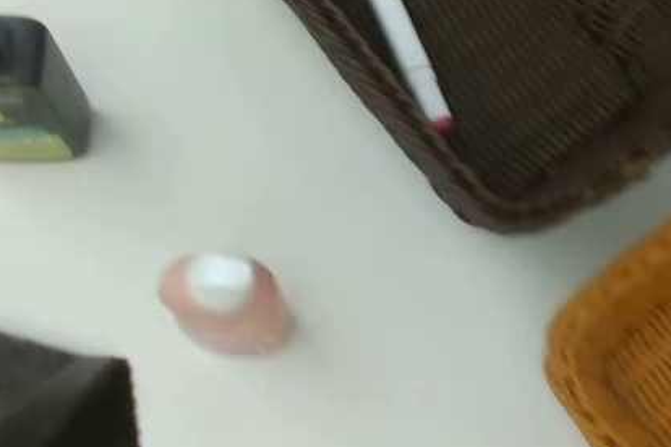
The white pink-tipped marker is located 43.8 cm from the end effector's fingertips.
